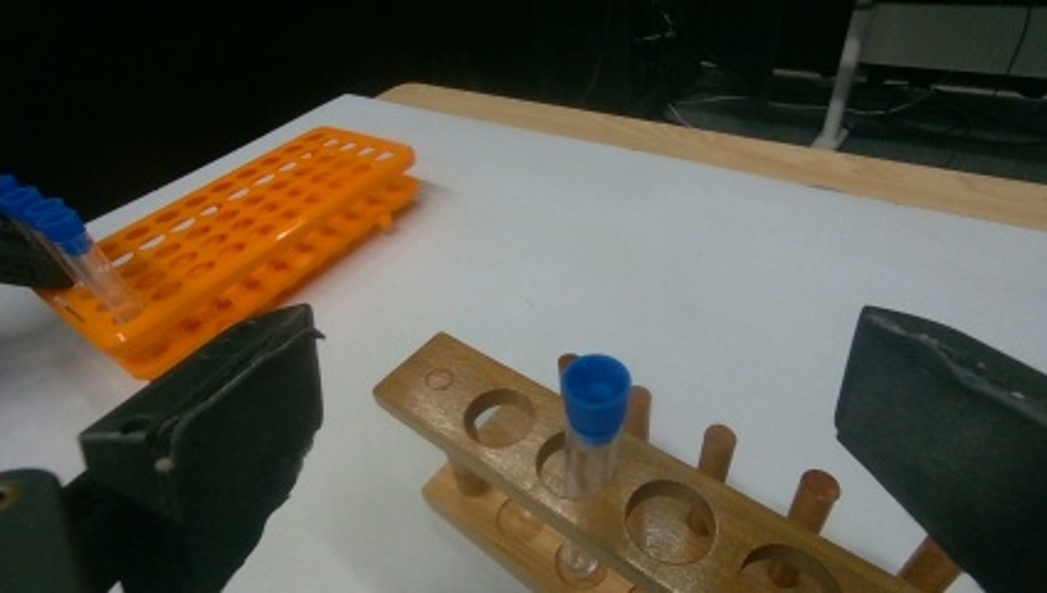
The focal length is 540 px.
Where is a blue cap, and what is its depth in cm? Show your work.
Position in the image: (593, 381)
Opposite edges: (596, 354), (596, 443)
Apparent size = 443 - 354 = 89 px
Real size: about 2.2 cm
Depth = focal length * real size / apparent size = 540 * 2.2 / 89 = 13.3 cm
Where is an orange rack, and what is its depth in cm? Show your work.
Position in the image: (223, 253)
Opposite edges: (83, 335), (401, 144)
Apparent size = sqrt((401 - 83)^2 + (335 - 144)^2) = 371 px
Real size: about 24.0 cm
Depth = focal length * real size / apparent size = 540 * 24.0 / 371 = 34.9 cm
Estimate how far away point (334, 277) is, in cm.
38.5
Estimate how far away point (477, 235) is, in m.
0.40
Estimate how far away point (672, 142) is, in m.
0.51
